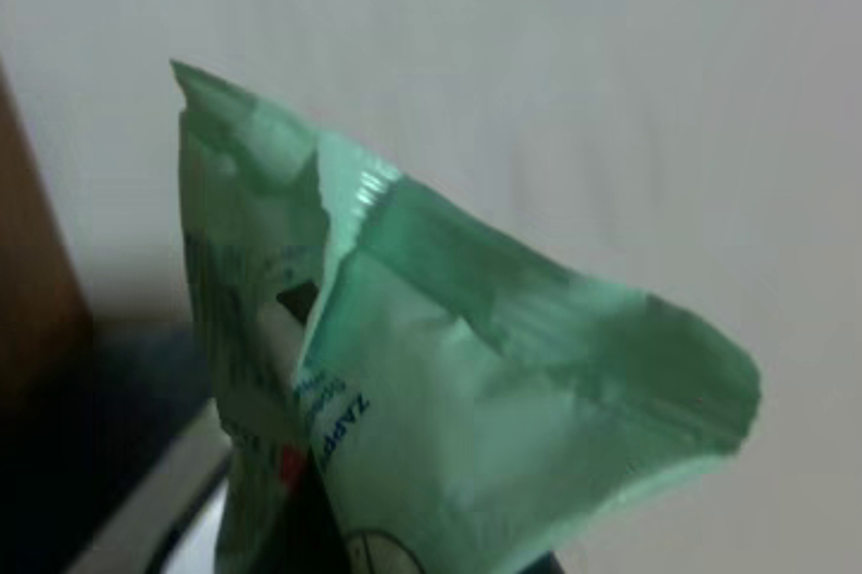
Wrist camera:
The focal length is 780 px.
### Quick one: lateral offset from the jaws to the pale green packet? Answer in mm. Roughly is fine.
right by 11 millimeters

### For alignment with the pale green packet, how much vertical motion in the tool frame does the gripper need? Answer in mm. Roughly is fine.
up by 23 millimeters

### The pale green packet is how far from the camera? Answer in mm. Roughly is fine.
approximately 76 millimeters

